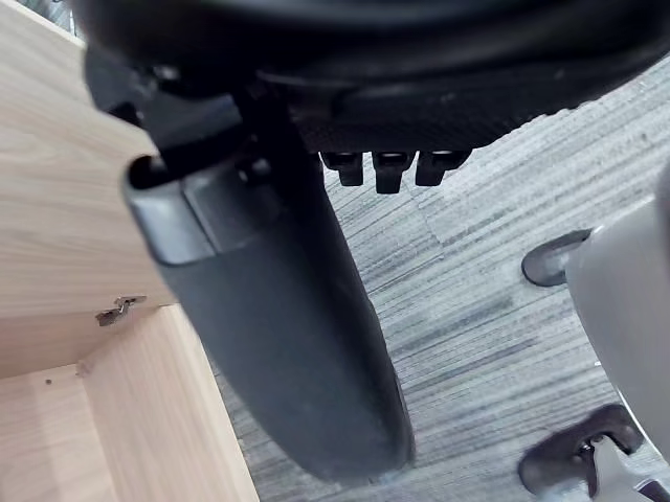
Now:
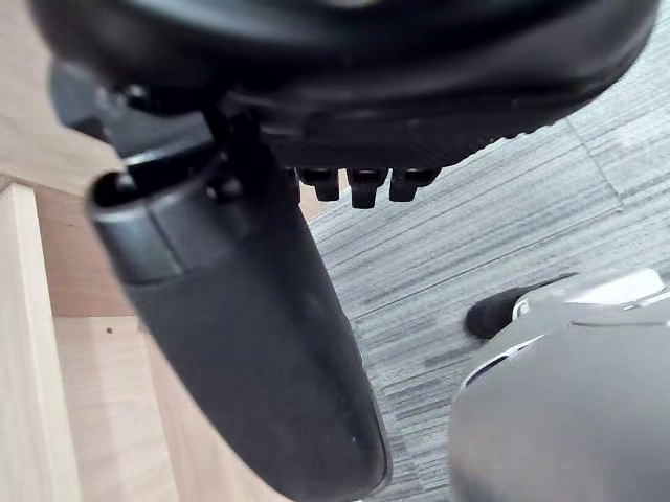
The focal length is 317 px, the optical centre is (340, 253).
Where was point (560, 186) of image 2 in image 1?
[397, 237]
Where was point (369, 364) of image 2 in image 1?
hidden
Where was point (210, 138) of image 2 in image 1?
on the gripper
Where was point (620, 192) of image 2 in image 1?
[441, 242]
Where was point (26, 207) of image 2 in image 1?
out of view
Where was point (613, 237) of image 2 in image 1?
[438, 281]
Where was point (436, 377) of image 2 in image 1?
hidden
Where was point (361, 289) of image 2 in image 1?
hidden
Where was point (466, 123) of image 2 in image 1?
on the gripper
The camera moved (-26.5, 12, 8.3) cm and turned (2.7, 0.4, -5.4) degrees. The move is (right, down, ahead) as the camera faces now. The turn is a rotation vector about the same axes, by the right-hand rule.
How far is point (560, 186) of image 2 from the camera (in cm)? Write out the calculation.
Match in image 1: (397, 237)
Lens distortion: small
With the camera's turn undone = (397, 237) rotated by (-2.7, -0.4, 5.4) degrees = (395, 257)
Disparity in x = 395 - 560 = -165 px
Pixels from centre = 395 - 340 = 55 px
Depth = (focal length * move right - pixels from centre * move ahead) / disparity = (317 * (-26.5) - 55 * 8.3) / (-165) = (-8400.5 - 456.5) / (-165) = -8857 / (-165) = 53.7 cm
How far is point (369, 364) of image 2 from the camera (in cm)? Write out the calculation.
Match in image 1: hidden, so can't triangulate
Estimated depth: about 61.6 cm
